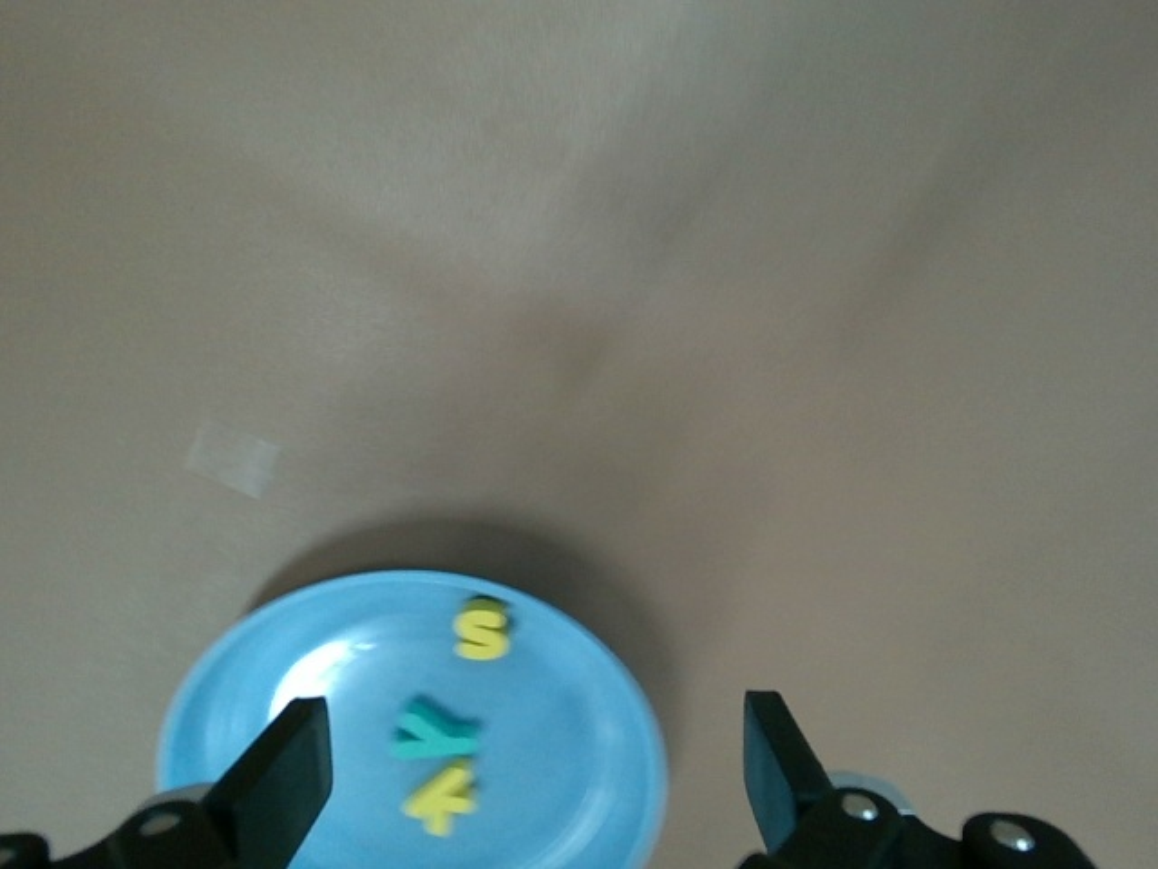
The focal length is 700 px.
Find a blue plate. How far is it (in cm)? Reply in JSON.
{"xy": [569, 770], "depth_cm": 30.3}
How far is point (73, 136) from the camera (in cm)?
23.2
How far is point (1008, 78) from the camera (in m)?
0.243
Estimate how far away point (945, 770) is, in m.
0.323
